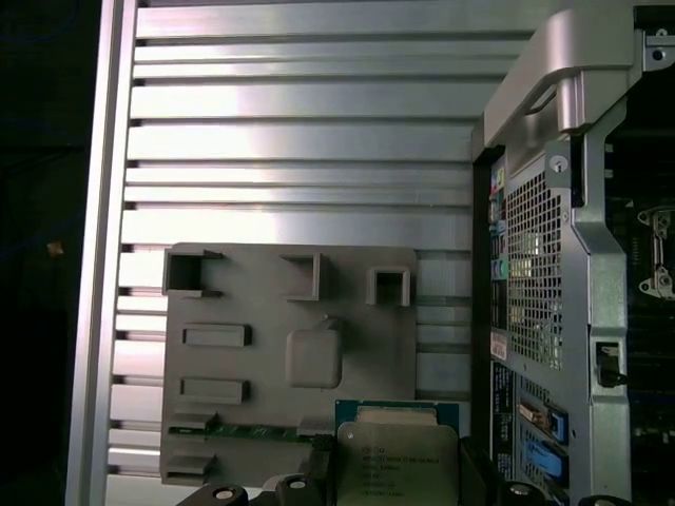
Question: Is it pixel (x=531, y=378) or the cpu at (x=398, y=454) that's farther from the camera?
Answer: Pixel (x=531, y=378)

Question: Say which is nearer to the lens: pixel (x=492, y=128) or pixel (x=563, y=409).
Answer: Pixel (x=563, y=409)

